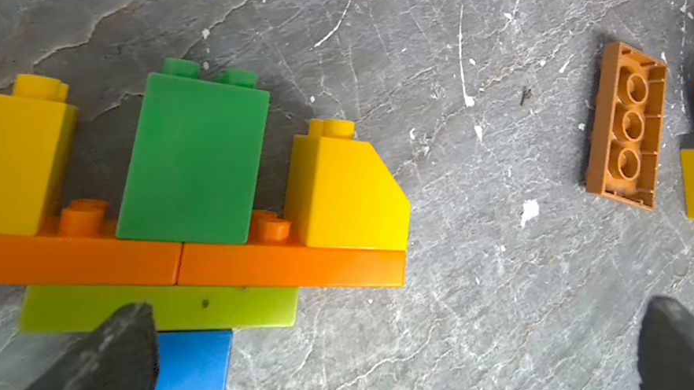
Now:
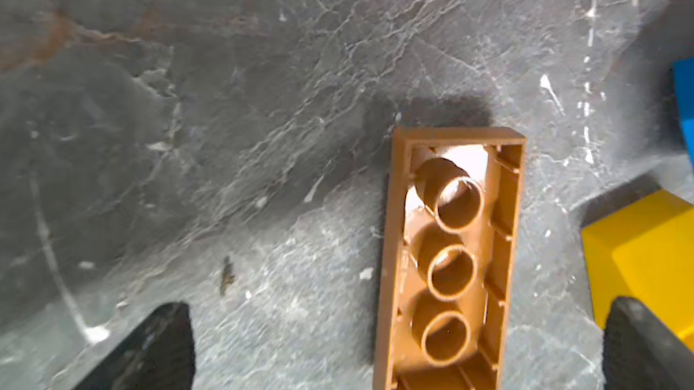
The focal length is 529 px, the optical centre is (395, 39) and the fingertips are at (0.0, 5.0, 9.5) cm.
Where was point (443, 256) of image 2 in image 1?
[629, 117]
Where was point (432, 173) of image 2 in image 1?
[624, 69]
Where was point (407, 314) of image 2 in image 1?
[610, 147]
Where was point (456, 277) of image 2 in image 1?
[634, 131]
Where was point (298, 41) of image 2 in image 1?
out of view
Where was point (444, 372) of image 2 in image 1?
[628, 184]
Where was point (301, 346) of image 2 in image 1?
[550, 155]
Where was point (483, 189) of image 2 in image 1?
[642, 92]
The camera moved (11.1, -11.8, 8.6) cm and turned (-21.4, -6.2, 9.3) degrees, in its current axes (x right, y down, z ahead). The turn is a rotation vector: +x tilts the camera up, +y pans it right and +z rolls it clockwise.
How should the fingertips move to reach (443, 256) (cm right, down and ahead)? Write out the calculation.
Match in image 1: (629, 117)
Lens distortion: small
Without the rotation = (629, 117) rotated by (21.4, 6.2, -9.3) degrees = (704, -132)
Disparity in y = -132 − 256 = -388 px
Pixels from centre = -132 − 39 = -171 px
Depth = (focal length × move down − pixels from centre × move ahead) / disparity = (529 × (-11.8) − (-171) × 8.6) / (-388) = (-6242.2 − (-1470.6)) / (-388) = -4771.6 / (-388) = 12.3 cm
Right of the camera ≈ 1.1 cm
Down from the camera ≈ 4.7 cm
Offset = (right, down, depth) − fingertips = (1.1, 4.7, 12.3) − (0.0, 5.0, 9.5) = (1.1, -0.3, 2.8) cm
If I closed now, would that point be between the fingertips? no
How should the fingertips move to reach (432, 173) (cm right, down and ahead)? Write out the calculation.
Match in image 1: (624, 69)
Lens distortion: small
Without the rotation = (624, 69) rotated by (21.4, 6.2, -9.3) degrees = (699, -187)
Disparity in y = -187 − 173 = -360 px
Pixels from centre = -187 − 39 = -226 px
Depth = (focal length × move down − pixels from centre × move ahead) / disparity = (529 × (-11.8) − (-226) × 8.6) / (-360) = (-6242.2 − (-1943.6)) / (-360) = -4298.6 / (-360) = 11.9 cm
Right of the camera ≈ 0.8 cm
Down from the camera ≈ 2.8 cm
Offset = (right, down, depth) − fingertips = (0.8, 2.8, 11.9) − (0.0, 5.0, 9.5) = (0.8, -2.2, 2.4) cm
If I closed now, would that point be between the fingertips? no
